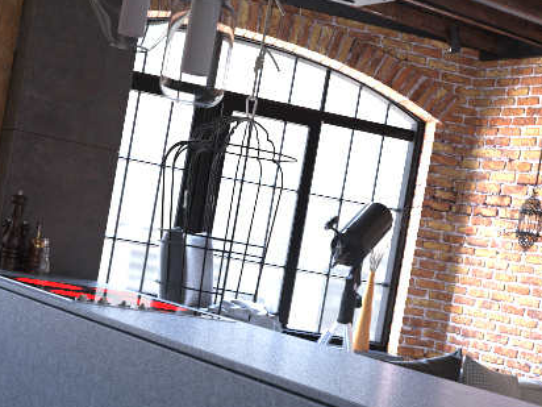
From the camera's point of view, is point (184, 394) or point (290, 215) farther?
point (290, 215)

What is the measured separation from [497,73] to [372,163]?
37.9 meters

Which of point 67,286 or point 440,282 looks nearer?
point 67,286

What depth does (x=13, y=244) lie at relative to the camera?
4.20m

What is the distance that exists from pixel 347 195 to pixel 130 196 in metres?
8.29

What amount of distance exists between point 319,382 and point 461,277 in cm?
566

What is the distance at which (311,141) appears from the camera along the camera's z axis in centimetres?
789

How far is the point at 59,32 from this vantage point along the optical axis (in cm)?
443

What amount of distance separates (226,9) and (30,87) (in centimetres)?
114

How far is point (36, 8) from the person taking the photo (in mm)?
4385

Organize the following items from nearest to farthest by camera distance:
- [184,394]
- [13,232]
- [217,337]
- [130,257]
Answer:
[184,394], [217,337], [13,232], [130,257]

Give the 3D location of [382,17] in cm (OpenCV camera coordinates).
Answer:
(73, -121, 769)

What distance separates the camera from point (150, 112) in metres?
45.3

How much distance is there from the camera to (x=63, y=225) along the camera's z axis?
446cm

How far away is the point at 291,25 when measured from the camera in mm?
7586

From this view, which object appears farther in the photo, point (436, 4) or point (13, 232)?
point (436, 4)

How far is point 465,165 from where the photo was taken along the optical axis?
25.7 ft

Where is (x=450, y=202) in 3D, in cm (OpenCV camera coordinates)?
(121, -1, 783)

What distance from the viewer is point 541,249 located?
7037mm

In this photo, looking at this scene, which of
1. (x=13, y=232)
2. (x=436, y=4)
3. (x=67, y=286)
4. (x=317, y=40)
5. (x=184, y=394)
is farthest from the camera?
(x=317, y=40)

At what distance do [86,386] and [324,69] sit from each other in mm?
5307

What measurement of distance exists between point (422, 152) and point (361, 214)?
124 cm

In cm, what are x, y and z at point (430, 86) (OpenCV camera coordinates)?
(107, -78, 777)
